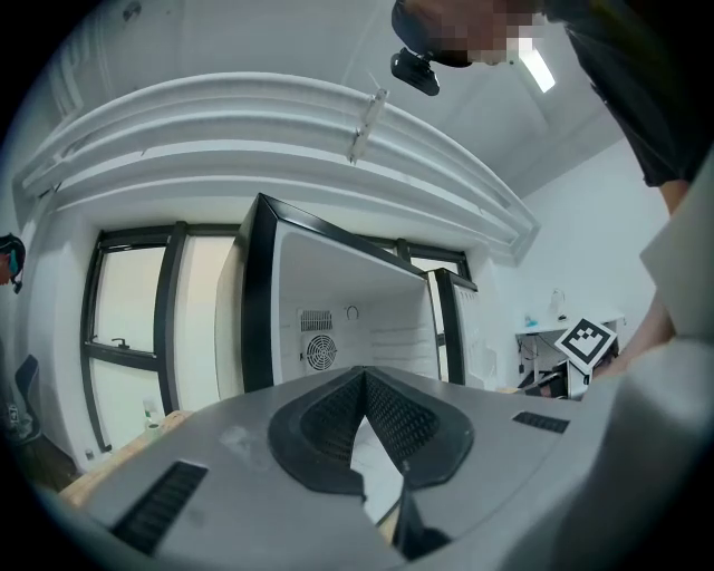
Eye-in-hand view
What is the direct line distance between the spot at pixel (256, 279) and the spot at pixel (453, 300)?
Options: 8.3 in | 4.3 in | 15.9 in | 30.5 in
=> 15.9 in
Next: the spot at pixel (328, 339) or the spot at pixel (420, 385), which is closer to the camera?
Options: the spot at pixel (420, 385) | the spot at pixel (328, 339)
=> the spot at pixel (420, 385)
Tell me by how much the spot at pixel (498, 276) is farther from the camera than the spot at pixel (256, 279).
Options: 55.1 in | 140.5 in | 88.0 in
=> 55.1 in
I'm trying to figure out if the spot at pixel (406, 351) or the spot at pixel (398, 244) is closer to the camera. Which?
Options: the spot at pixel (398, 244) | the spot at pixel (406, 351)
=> the spot at pixel (406, 351)
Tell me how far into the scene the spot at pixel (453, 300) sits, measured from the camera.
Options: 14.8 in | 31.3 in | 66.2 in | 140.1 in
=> 14.8 in
